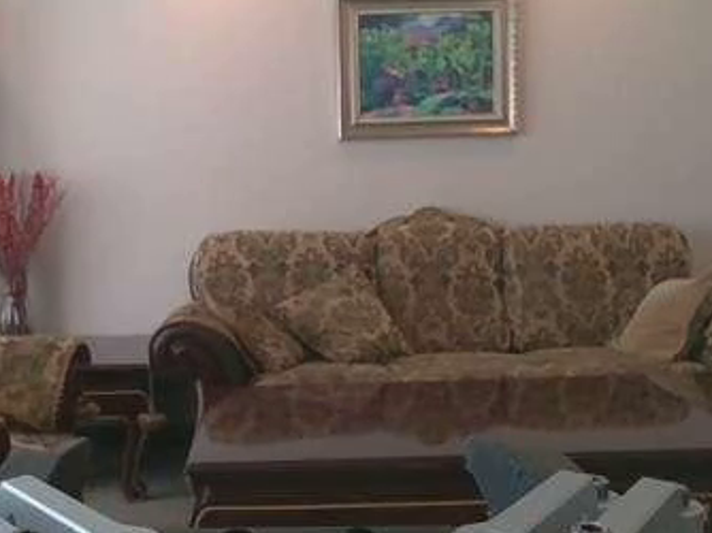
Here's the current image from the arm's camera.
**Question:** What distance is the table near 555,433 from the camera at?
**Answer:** 1.93 meters

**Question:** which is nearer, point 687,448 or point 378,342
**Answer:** Point 687,448

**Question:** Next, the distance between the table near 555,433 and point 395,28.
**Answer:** 2.37 meters

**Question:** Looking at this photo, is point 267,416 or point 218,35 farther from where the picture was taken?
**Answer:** Point 218,35

